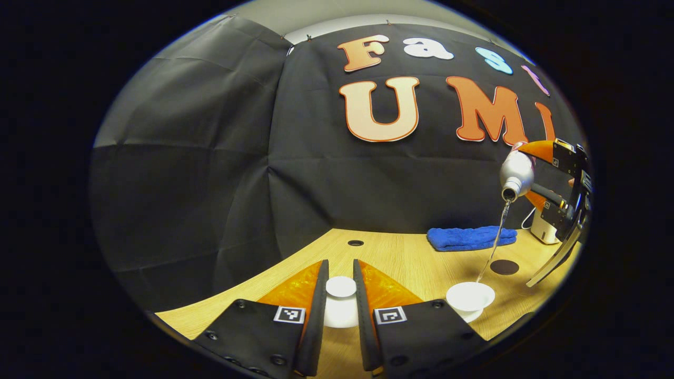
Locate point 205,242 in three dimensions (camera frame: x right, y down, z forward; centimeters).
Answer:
(-41.6, 18.0, 38.8)

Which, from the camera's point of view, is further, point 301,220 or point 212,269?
point 301,220

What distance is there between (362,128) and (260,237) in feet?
2.191

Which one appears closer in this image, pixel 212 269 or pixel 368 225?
pixel 212 269

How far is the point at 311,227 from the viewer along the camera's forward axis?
0.770m

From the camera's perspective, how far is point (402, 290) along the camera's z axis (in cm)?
8.8

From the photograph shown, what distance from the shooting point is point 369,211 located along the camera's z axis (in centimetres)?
70.8

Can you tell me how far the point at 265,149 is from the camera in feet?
2.166

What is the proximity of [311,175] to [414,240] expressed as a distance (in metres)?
0.532

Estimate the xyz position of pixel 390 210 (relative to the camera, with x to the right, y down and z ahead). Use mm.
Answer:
(224, 88, 671)

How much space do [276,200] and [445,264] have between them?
0.710m

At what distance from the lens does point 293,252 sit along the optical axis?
2.543 ft

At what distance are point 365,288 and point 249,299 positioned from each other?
279mm

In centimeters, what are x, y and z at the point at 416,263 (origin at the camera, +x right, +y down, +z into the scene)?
(23.0, 23.6, 40.8)

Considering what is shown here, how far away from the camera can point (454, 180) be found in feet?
1.751

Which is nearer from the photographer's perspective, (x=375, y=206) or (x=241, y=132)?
(x=241, y=132)

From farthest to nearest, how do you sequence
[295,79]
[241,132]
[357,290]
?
[295,79] → [241,132] → [357,290]

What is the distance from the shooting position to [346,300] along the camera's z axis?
0.292 feet

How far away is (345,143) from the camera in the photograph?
2.230ft

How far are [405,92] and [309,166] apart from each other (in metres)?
0.546

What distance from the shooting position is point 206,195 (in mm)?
409

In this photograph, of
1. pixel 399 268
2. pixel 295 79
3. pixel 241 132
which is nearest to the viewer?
pixel 399 268

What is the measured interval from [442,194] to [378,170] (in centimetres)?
28.1
